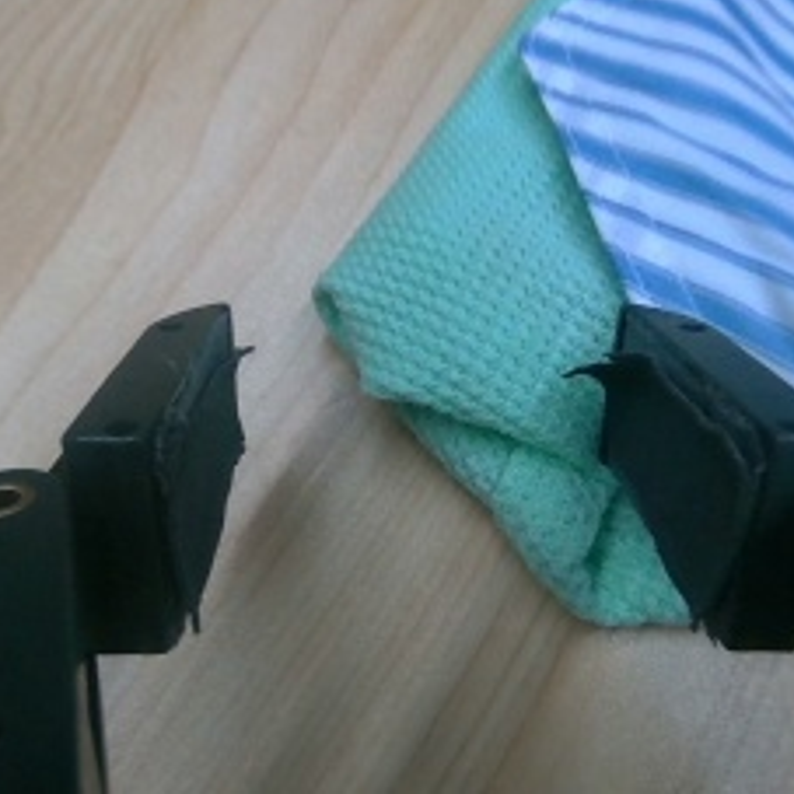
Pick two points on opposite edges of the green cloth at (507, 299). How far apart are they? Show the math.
True size ≈ 4.0 cm
Edge pixels: (325, 317), (617, 289)
Apparent size = √((617 − 325)² + (317 − 289)²) = 293 px
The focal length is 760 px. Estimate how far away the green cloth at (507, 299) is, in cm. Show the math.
Depth = focal length × true size / apparent size = 760 × 4.0 / 293 = 10.4 cm
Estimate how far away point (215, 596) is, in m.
0.11
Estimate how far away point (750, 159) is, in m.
0.12
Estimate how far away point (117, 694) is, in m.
0.10
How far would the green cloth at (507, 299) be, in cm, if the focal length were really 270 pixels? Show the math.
Depth = focal length × true size / apparent size = 270 × 4.0 / 293 = 3.7 cm
